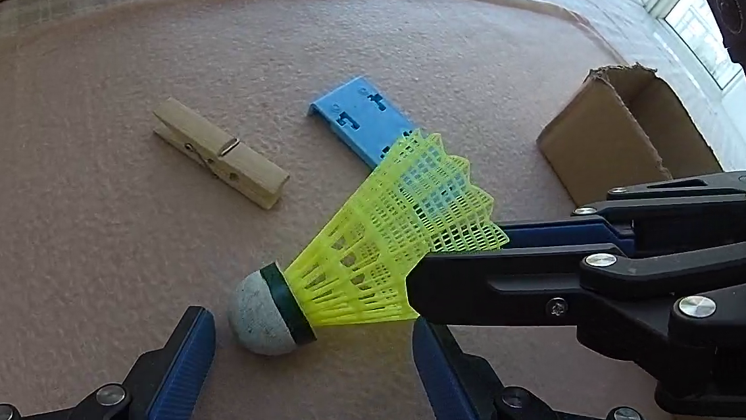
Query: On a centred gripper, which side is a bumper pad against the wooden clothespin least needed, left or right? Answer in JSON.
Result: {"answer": "right"}
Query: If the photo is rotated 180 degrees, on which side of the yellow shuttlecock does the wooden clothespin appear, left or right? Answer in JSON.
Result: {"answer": "right"}
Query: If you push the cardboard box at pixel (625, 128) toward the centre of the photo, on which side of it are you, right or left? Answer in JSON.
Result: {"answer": "right"}
